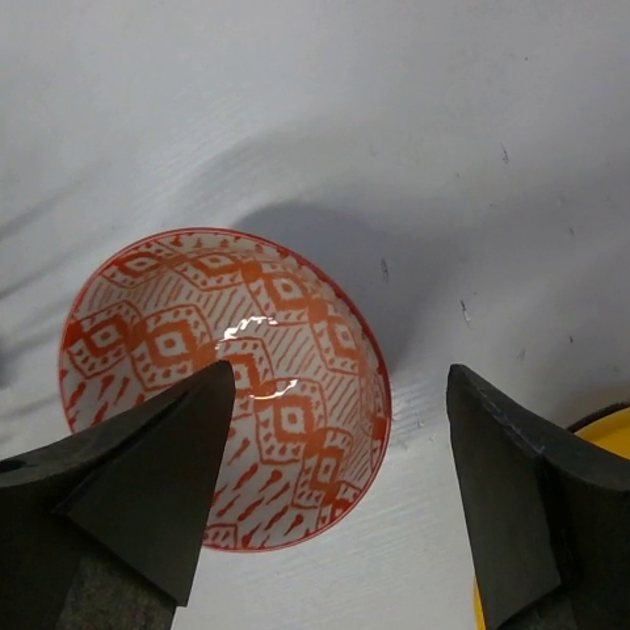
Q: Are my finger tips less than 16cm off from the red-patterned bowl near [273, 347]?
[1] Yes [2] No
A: [1]
